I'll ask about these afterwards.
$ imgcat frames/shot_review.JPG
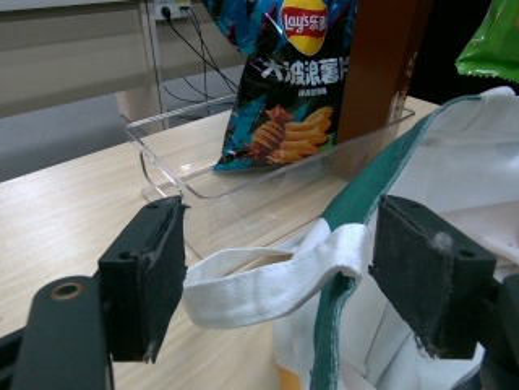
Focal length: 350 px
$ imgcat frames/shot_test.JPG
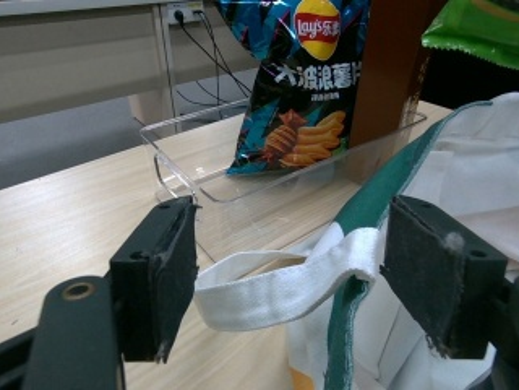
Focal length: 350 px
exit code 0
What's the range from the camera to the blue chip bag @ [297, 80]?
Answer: ~343 millimeters
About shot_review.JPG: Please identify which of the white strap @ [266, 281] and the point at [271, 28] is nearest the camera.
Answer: The white strap @ [266, 281]
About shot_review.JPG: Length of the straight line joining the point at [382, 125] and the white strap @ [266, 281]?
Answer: ~283 millimeters
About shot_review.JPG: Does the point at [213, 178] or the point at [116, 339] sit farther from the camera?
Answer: The point at [213, 178]
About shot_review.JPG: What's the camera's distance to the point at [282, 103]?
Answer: ~361 millimeters
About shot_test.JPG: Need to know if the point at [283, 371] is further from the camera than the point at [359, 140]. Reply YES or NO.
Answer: NO
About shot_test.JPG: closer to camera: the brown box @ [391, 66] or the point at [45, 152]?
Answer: The brown box @ [391, 66]
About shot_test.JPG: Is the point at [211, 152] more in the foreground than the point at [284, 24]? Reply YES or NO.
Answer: NO
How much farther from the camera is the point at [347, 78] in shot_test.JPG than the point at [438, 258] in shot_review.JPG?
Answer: 286 millimeters
